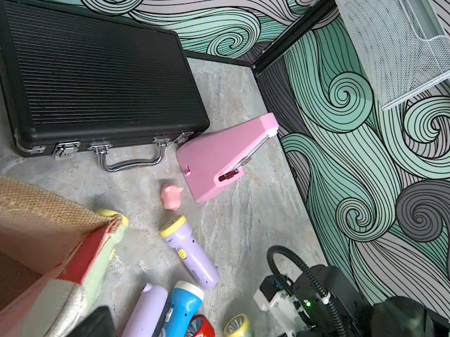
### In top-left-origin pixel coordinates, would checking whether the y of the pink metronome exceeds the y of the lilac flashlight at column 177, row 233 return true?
no

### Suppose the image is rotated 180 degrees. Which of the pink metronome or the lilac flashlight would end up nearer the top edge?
the lilac flashlight

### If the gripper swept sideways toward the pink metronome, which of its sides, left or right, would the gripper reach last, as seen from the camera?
left

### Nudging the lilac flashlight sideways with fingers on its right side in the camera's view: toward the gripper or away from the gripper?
away from the gripper

